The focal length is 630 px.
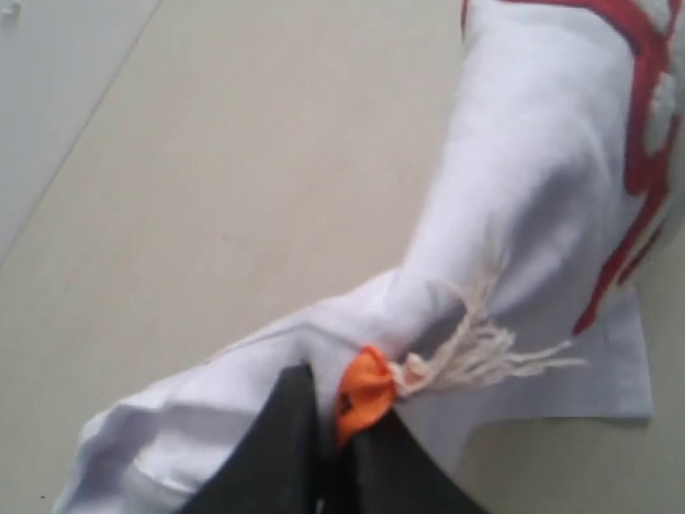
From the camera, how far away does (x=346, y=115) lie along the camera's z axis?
523 mm

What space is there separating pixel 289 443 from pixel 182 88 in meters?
0.57

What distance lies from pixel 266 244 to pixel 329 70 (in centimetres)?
16.1

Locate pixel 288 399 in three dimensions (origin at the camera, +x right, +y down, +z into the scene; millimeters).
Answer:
(-9, 23, 100)

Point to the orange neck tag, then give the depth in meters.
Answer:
(364, 395), 0.102 meters

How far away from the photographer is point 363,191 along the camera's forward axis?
50.3cm

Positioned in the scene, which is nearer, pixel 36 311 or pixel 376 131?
pixel 376 131

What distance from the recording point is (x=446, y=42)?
504 millimetres

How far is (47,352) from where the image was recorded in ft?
1.94

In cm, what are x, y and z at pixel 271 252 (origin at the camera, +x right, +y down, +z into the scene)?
(-5.9, -0.4, 52.3)

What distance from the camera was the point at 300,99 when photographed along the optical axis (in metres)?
0.55

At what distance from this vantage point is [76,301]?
0.59 m

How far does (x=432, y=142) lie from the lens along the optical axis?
1.603ft

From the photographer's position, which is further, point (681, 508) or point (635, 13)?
point (681, 508)

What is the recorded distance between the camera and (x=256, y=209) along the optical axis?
539 mm

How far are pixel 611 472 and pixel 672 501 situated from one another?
0.03 metres

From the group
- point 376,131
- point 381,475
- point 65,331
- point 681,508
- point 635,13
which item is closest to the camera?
point 381,475

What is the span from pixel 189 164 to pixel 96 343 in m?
0.18
